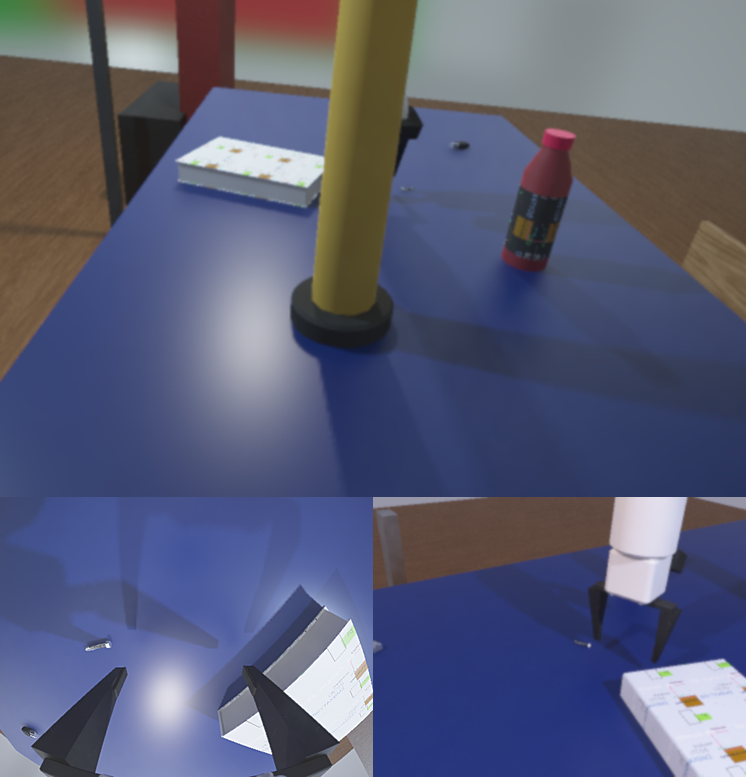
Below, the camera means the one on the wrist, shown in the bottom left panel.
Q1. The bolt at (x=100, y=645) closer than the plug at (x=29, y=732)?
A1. Yes.

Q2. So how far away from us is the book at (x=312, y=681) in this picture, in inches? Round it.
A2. 4 in from the camera.

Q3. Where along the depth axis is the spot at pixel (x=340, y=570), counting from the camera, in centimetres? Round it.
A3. 9 cm.

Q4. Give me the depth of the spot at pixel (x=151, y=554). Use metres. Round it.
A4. It's roughly 0.09 m from the lens.

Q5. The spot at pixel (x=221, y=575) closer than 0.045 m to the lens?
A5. No.

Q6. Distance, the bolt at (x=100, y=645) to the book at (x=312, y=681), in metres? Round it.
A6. Straight line: 0.15 m.

